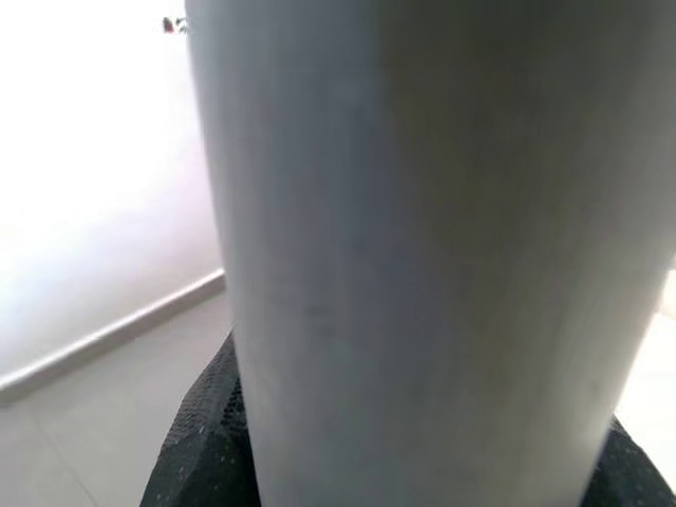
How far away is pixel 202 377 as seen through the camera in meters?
0.072

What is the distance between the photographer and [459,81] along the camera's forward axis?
0.132 ft

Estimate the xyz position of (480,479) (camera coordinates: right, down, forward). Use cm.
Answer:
(2.1, 3.4, 6.3)

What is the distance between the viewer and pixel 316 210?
0.048m

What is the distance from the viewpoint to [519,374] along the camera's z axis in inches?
2.19

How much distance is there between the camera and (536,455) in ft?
0.208

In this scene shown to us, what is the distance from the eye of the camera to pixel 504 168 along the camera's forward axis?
43mm

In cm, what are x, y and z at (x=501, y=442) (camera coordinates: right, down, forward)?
(2.3, 2.7, 6.0)

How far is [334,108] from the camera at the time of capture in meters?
0.042

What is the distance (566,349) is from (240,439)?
0.157 ft

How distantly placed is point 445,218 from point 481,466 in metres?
0.040

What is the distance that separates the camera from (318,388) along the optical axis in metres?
0.059

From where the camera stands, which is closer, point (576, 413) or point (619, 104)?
point (619, 104)

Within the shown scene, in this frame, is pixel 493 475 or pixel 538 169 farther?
pixel 493 475

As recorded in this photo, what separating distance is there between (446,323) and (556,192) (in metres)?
0.019

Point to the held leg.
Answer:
(421, 264)

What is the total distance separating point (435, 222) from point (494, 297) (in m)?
0.012
